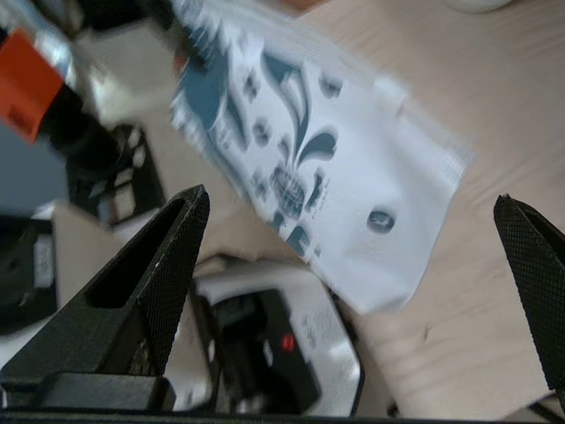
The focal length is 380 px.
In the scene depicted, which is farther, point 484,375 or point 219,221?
point 219,221

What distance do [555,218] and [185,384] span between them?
1.378 feet

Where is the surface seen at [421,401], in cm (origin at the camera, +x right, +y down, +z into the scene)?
(9.7, 13.2, 25.5)

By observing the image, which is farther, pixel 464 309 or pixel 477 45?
pixel 477 45

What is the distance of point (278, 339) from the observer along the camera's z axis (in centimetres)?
89.3

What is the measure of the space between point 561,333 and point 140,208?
64.5 centimetres

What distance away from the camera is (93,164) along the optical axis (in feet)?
2.226

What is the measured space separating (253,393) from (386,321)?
68.3 centimetres

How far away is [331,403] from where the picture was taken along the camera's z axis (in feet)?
2.399

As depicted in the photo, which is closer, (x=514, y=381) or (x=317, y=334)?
(x=514, y=381)

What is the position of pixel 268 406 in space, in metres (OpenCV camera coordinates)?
(-0.030, 0.429, 0.843)

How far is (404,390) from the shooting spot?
0.262 m

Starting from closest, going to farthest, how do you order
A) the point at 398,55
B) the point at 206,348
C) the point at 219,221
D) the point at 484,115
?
the point at 484,115, the point at 398,55, the point at 206,348, the point at 219,221

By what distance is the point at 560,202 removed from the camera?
11.15 inches

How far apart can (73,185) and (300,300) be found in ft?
1.731

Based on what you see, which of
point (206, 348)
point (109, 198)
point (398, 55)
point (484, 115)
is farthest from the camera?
point (109, 198)

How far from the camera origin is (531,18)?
1.270 feet

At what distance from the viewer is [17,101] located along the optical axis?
0.555 meters

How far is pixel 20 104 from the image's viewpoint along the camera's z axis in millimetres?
559

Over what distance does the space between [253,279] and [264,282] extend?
0.032 m

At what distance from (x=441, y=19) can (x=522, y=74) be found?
12.3cm

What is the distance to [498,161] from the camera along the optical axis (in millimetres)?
318

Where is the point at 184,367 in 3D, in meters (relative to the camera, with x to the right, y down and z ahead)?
(-0.115, 0.184, 0.461)
